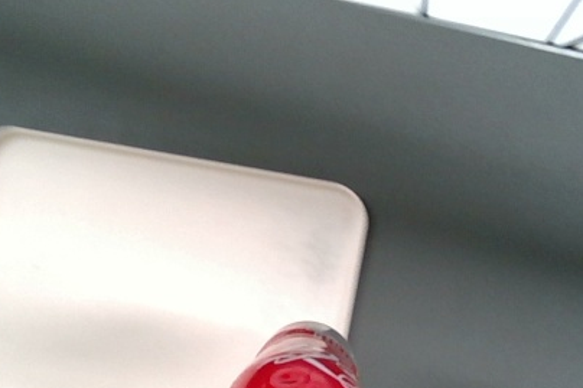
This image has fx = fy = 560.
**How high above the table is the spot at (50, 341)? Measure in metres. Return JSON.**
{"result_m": 0.000}

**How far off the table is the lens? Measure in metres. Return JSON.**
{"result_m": 0.526}

